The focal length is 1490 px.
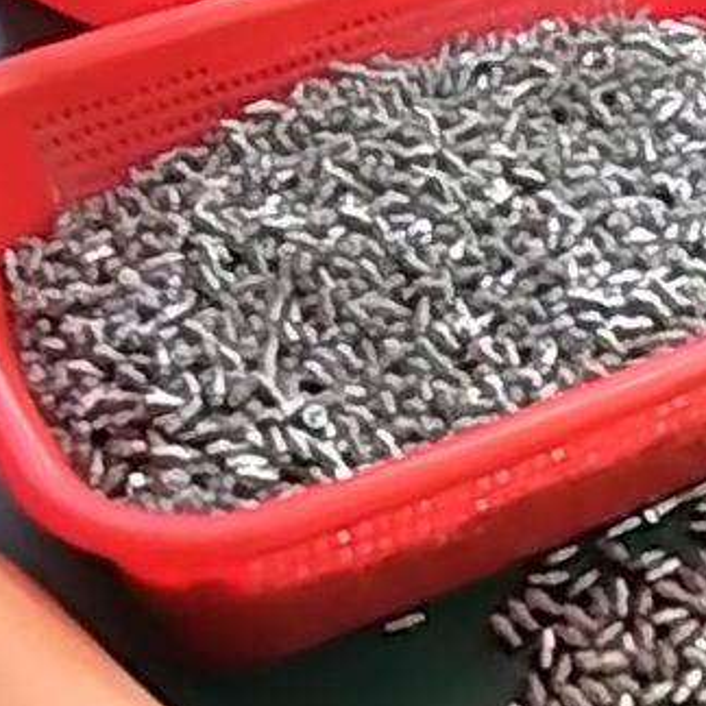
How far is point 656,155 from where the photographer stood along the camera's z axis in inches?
17.00

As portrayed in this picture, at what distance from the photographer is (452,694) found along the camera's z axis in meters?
0.369

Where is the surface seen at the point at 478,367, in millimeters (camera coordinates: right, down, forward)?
(33, 4, 392)

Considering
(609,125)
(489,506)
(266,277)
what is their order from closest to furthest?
1. (489,506)
2. (266,277)
3. (609,125)

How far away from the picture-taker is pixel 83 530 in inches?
12.40

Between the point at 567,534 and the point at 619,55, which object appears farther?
the point at 619,55

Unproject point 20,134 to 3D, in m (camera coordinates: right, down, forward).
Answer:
(-0.096, -0.064, 0.443)

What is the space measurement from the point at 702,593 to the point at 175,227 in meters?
0.176

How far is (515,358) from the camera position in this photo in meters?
0.394

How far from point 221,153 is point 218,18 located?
1.87 inches

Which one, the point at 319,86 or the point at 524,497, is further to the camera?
the point at 319,86

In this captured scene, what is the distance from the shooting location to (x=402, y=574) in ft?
1.170

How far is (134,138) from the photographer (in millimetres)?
465

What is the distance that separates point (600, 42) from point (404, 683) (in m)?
0.222

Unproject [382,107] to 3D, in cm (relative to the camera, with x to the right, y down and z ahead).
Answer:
(0.9, -7.5, 45.6)

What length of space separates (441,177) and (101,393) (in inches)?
4.64

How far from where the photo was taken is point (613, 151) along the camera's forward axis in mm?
443

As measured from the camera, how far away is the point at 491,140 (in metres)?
0.447

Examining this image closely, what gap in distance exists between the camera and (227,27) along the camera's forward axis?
18.37 inches

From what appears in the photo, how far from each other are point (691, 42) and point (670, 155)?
62 mm

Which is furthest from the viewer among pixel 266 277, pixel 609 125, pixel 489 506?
pixel 609 125

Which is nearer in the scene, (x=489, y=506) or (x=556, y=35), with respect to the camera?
(x=489, y=506)

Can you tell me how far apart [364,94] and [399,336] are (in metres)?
0.100
